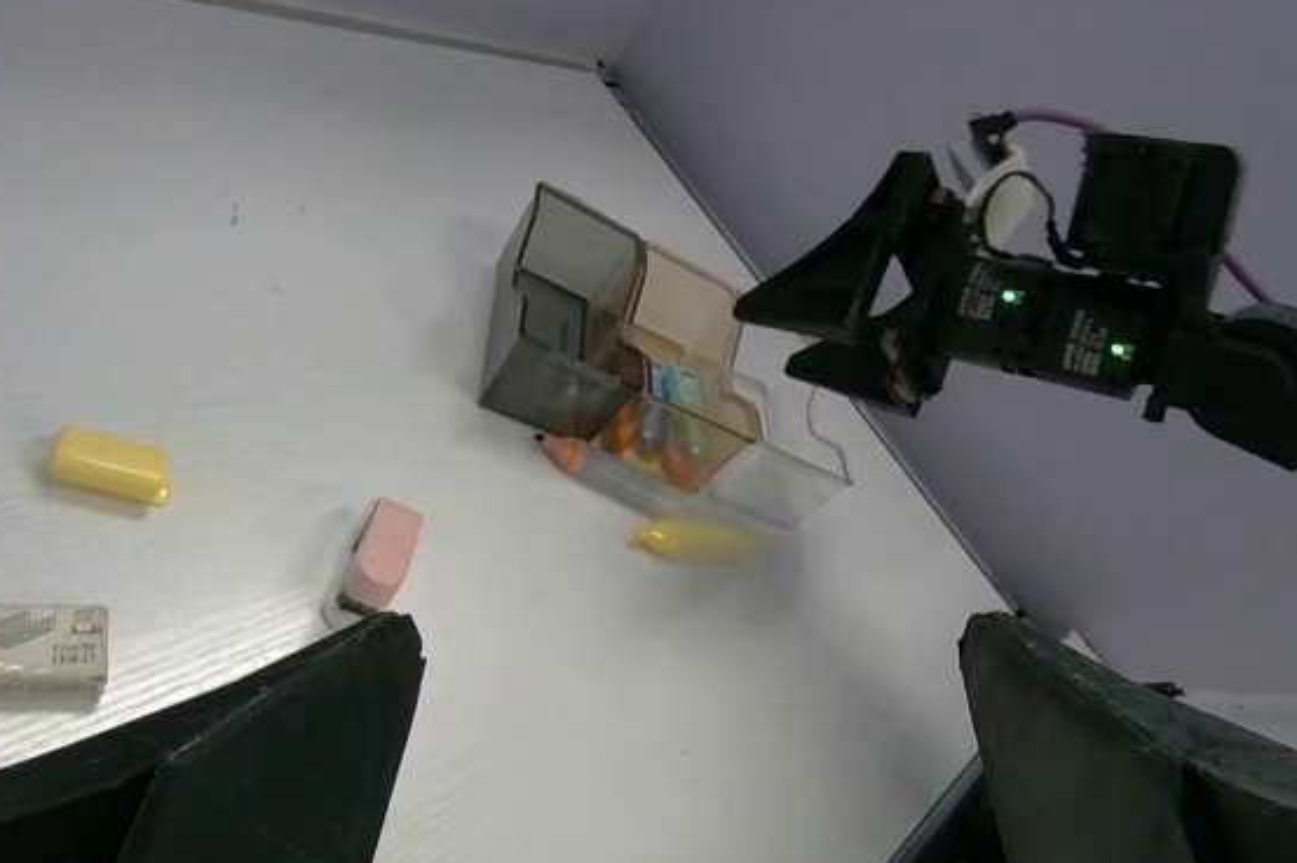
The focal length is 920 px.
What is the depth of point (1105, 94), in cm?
69.5
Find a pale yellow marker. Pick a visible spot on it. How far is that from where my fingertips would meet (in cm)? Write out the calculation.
Where the fingertips would meet: pixel (688, 629), depth ~ 14.9 cm
Pale yellow marker: pixel (99, 463), depth ~ 36.7 cm
Ahead = object depth - fingertip depth = 36.7 - 14.9 = 21.8 cm
Right of the fingertips ~ -24.7 cm
Down from the fingertips ~ -4.3 cm
Total distance = sqrt(ahead**2 + right**2 + down**2) = sqrt(21.8**2 + (-24.7)**2 + (-4.3)**2) = 33.2 cm
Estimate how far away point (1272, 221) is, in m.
0.65
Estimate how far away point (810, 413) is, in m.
0.77
